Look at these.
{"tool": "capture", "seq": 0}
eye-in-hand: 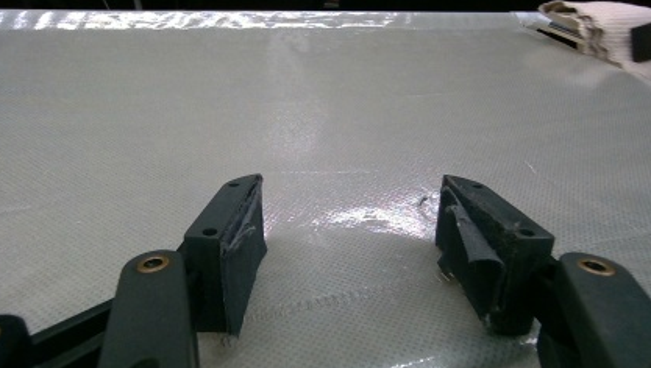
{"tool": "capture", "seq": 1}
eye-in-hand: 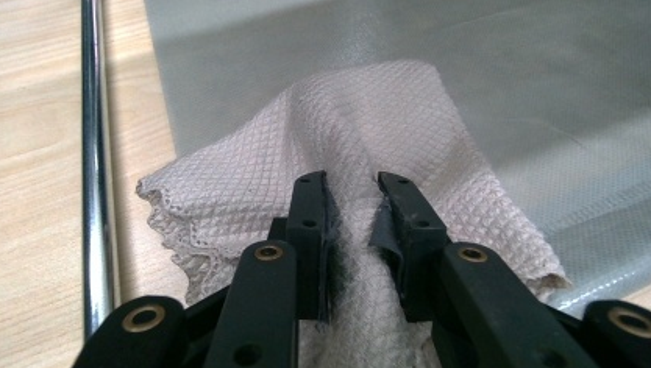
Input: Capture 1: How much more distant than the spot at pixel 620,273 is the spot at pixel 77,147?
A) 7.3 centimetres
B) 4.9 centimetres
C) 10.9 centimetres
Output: B
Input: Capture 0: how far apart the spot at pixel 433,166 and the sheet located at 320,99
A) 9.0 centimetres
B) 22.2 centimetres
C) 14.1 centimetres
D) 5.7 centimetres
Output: A
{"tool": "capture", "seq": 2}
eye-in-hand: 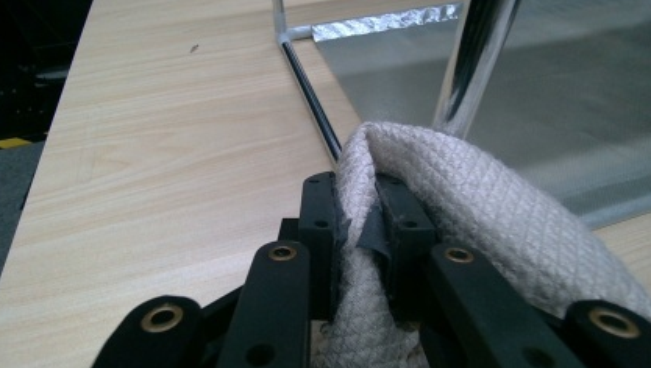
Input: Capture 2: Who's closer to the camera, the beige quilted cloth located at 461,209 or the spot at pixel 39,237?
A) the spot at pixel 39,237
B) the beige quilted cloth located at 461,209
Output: B
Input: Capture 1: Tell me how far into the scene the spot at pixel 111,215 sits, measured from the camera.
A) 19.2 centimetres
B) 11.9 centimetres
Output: B
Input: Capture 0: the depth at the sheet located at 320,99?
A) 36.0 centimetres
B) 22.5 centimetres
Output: B
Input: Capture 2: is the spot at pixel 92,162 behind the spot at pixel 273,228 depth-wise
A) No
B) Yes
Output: B
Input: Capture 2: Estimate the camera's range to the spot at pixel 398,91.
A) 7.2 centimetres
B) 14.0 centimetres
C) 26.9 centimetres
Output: C
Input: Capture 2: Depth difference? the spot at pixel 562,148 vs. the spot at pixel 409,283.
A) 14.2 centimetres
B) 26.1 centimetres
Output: A
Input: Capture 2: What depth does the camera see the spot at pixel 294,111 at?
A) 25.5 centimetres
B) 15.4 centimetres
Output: A
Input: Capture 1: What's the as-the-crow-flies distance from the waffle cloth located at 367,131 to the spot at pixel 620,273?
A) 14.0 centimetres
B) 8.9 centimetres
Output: B
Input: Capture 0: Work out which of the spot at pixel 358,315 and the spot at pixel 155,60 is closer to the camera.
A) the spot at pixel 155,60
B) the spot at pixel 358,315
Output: B
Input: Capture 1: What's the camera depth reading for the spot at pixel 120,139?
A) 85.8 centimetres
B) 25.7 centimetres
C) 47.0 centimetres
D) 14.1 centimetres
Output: D
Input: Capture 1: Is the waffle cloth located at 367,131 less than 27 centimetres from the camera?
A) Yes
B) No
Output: A
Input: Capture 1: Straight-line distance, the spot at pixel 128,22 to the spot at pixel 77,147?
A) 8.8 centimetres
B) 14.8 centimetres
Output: A
